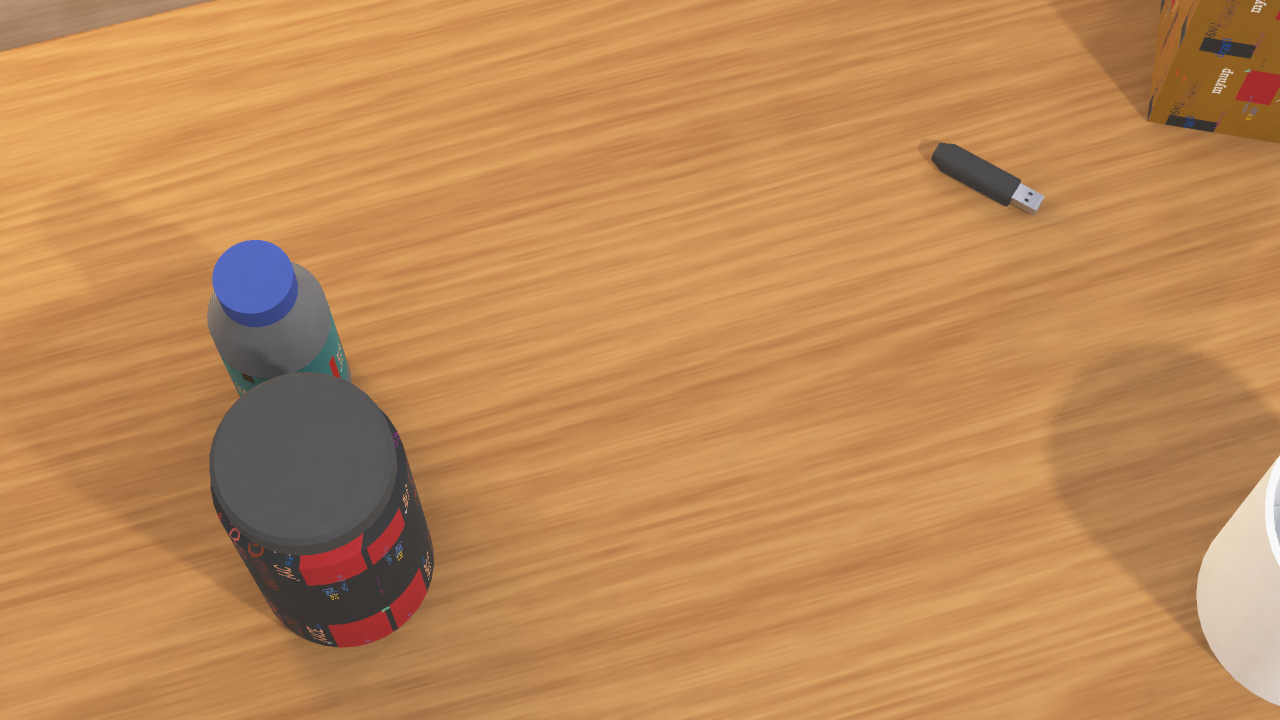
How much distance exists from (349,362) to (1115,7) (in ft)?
1.227

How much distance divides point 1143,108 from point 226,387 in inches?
16.27

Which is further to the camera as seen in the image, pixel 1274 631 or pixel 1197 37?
pixel 1197 37

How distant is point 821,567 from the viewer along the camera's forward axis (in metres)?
0.907

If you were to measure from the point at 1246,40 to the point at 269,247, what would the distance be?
15.66 inches

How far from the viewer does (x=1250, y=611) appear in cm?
83.7

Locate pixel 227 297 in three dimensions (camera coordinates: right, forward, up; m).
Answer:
(-0.152, 0.831, 0.023)

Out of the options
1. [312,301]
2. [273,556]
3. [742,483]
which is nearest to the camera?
[273,556]

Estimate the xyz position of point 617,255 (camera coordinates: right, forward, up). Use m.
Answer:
(-0.010, 0.958, 0.045)

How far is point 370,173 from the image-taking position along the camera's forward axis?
97.3 centimetres

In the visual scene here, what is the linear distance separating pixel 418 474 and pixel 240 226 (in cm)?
13.8

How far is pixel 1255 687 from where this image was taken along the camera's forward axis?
2.889 feet

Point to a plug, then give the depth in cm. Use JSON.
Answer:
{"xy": [985, 177], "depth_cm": 95.8}

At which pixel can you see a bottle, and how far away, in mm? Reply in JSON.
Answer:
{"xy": [271, 317], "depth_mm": 836}

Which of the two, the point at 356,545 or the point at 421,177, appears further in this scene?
the point at 421,177

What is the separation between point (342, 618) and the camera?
2.790 ft

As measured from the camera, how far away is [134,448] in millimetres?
927

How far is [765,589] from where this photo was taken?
2.964 feet

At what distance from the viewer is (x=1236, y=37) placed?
35.66 inches
